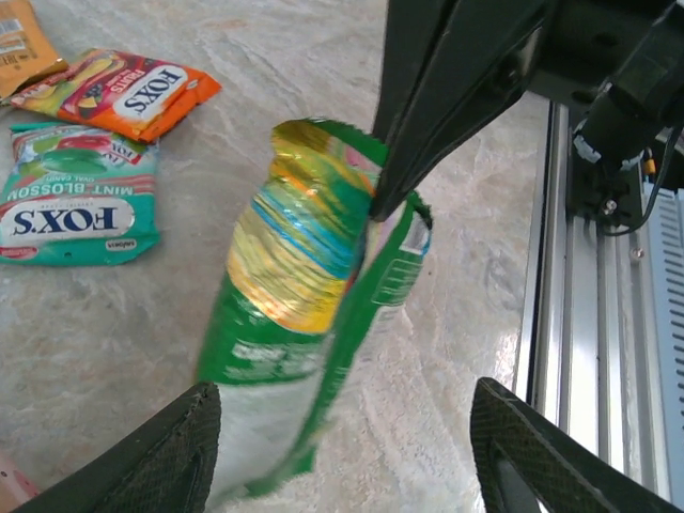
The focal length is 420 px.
If this photo were printed on clear film and viewed from the front, would the green packet near column 305, row 268 be on the right or left of the metal rail near column 599, row 354?
A) left
B) right
=> A) left
If the camera faces along -z, as in OpenGL, which would have the larger z coordinate, the metal rail near column 599, row 354 or the green packet near column 305, row 268?
A) the metal rail
B) the green packet
=> B) the green packet
Turned a quarter turn counterclockwise, would the green packet near column 305, row 268 sit above the metal rail near column 599, row 354 in the picture?
A) yes
B) no
=> B) no
With y measured upward from the image's bottom edge, is the y of the metal rail near column 599, row 354 greater than the y of the green packet near column 305, row 268?
A) no
B) yes
=> A) no
